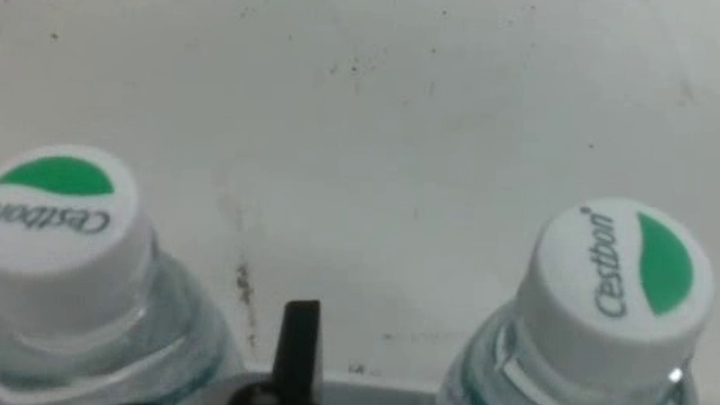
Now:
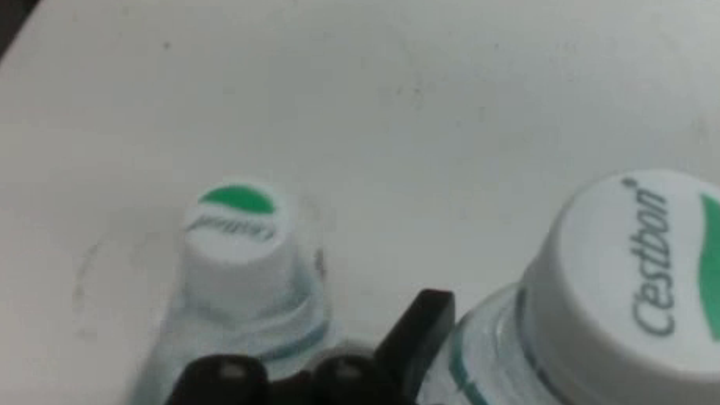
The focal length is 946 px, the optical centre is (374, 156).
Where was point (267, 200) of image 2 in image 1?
[100, 177]
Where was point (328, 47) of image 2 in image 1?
[248, 28]
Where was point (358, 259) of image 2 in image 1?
[293, 270]
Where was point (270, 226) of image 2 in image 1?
[104, 213]
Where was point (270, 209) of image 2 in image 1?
[105, 189]
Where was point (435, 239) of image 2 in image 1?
[384, 238]
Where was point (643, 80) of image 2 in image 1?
[615, 40]
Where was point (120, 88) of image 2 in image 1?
out of view
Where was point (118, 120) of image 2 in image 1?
out of view
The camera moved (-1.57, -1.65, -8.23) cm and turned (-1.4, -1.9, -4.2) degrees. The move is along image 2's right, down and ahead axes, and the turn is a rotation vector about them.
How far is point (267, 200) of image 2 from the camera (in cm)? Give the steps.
In image 1: (100, 177)
Lens distortion: small
With the camera's turn undone = (100, 177) rotated by (1.4, 1.9, 4.2) degrees = (134, 135)
Disparity in x = 134 - 267 = -133 px
Pixels from centre = 134 - 374 = -240 px
Depth = (focal length × move right - pixels from centre × move ahead) / disparity = (946 × (-1.57) - (-240) × (-8.23)) / (-133) = (-1485.22 - 1975.2) / (-133) = -3460.42 / (-133) = 26.0 cm
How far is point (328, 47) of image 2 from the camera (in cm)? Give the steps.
In image 1: (248, 28)
Lens distortion: small
With the camera's turn undone = (248, 28) rotated by (1.4, 1.9, 4.2) degrees = (290, -3)
Disparity in y = -3 - 47 = -50 px
Pixels from centre = -3 - 156 = -159 px
Depth = (focal length × move down - pixels from centre × move ahead) / disparity = (946 × (-1.65) - (-159) × (-8.23)) / (-50) = (-1560.9 - 1308.57) / (-50) = -2869.47 / (-50) = 57.4 cm
